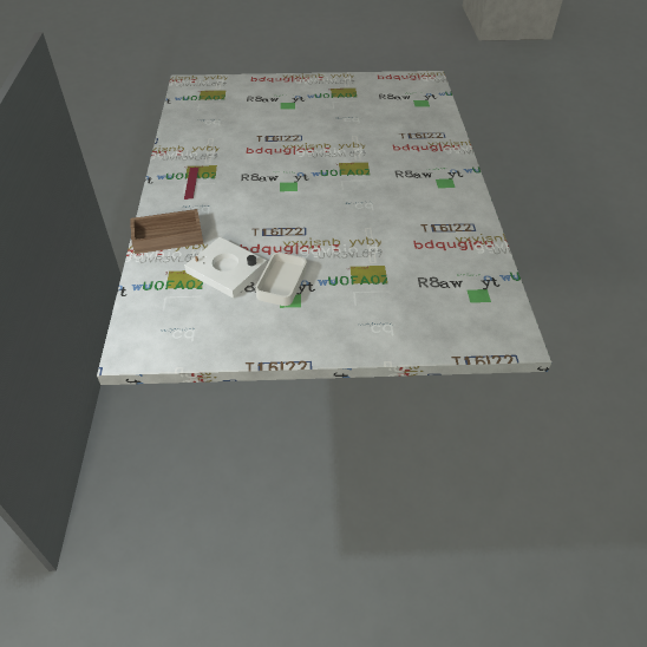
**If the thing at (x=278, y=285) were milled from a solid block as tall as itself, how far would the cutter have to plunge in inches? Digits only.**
0.8

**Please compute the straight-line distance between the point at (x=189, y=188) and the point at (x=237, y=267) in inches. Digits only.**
11.6

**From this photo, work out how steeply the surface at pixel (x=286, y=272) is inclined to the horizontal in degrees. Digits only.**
0

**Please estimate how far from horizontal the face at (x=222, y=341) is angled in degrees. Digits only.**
0

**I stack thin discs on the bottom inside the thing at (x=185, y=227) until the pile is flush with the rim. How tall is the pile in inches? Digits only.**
0.9

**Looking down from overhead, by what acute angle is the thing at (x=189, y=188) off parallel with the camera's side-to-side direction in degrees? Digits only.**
88

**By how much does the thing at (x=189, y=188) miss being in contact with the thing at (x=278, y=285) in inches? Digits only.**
10.6

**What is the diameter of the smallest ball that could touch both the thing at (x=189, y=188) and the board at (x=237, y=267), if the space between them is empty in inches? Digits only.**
6.4

